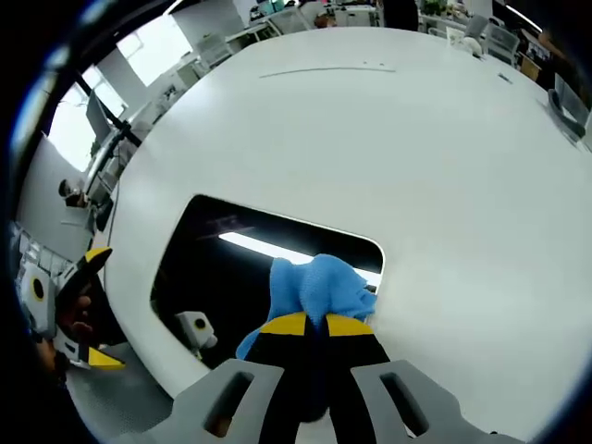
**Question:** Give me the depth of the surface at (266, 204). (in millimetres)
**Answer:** 184 millimetres

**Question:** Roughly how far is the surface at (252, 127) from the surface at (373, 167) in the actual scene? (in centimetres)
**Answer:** 18.3 centimetres

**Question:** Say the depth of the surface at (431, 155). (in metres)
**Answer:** 0.162 metres

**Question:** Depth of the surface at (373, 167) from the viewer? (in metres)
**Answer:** 0.173 metres

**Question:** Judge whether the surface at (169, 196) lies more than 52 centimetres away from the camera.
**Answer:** no

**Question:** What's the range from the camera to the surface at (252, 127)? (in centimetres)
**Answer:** 24.9 centimetres

